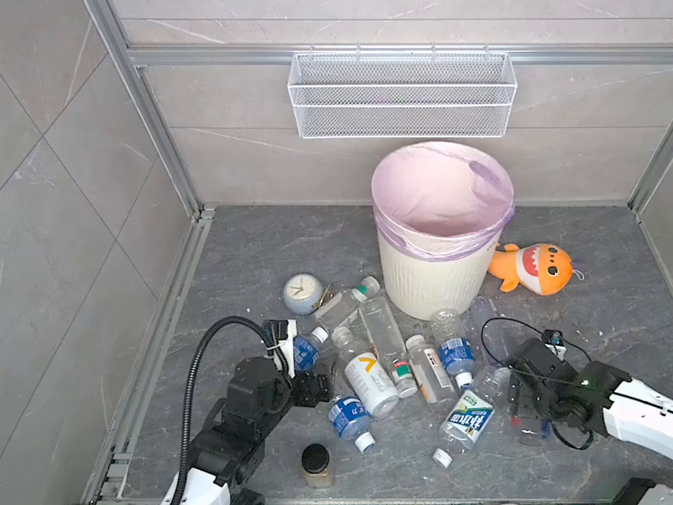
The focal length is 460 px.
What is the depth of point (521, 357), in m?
0.672
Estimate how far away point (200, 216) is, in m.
1.243
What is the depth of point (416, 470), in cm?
82.2
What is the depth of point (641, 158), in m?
1.154
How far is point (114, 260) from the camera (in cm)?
92.1
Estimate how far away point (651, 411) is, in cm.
53.5
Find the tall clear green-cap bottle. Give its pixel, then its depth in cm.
(377, 315), 101.4 cm
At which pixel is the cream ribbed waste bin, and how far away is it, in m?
(415, 284), 0.900 m
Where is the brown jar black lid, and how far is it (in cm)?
(314, 458), 74.1 cm
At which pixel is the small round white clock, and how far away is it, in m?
(302, 290), 1.008 m
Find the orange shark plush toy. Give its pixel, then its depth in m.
(542, 269), 0.995 m
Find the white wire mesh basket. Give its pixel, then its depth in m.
(326, 102), 0.952 m
